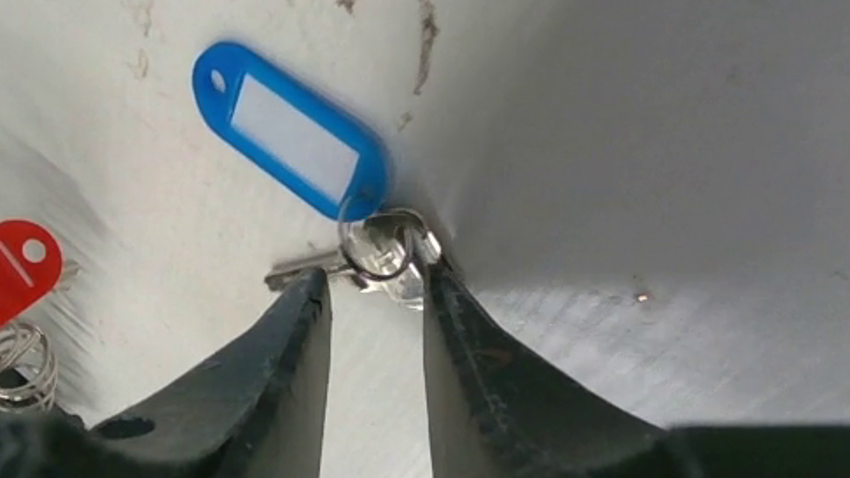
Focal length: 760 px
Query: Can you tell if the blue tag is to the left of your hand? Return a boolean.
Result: true
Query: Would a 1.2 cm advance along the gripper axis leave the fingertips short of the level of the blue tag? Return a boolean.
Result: true
